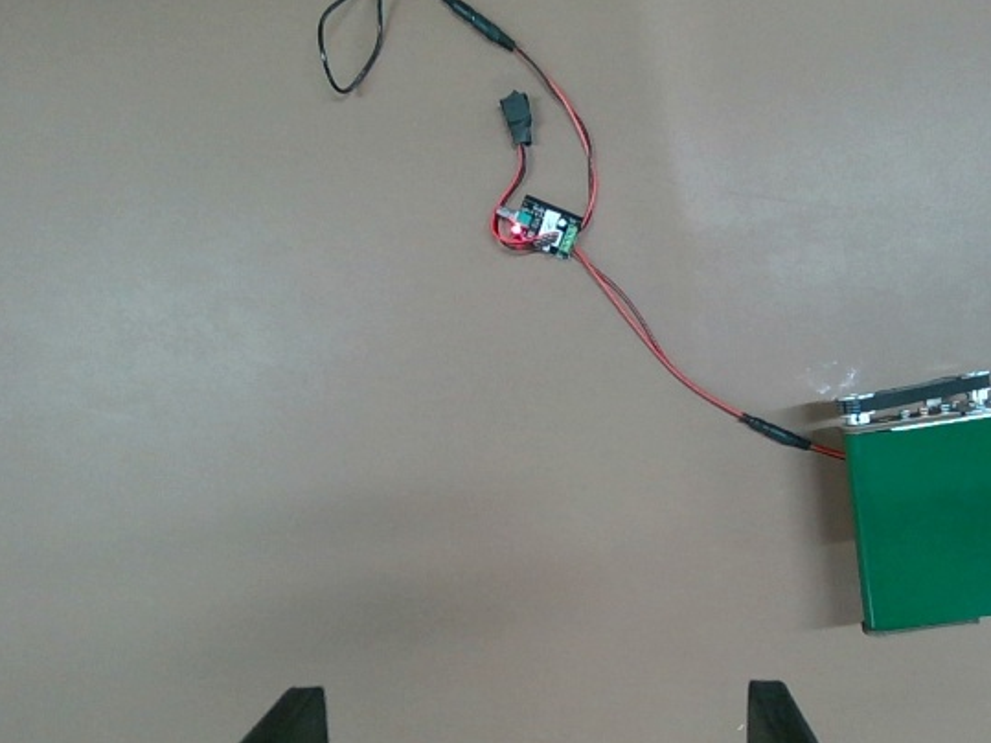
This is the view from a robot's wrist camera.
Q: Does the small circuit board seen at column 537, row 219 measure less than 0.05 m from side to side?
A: yes
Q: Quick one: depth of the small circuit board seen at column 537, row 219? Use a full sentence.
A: The small circuit board seen at column 537, row 219 lies at roughly 0.550 m from the camera.
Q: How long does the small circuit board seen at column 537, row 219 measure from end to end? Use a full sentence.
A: Tip to tip, the small circuit board seen at column 537, row 219 measures about 0.050 m.
